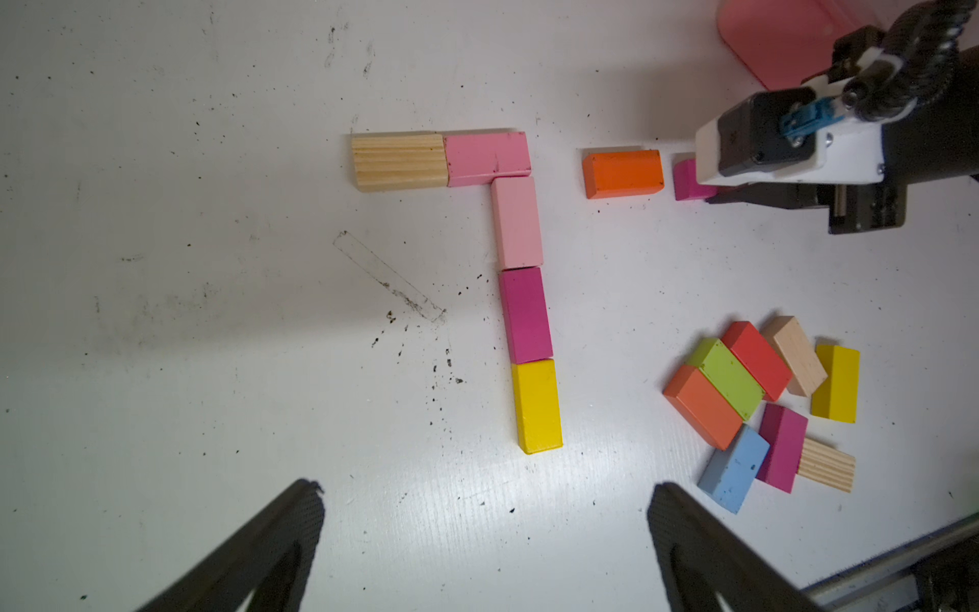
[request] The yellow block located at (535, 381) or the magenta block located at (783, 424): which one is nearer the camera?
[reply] the yellow block
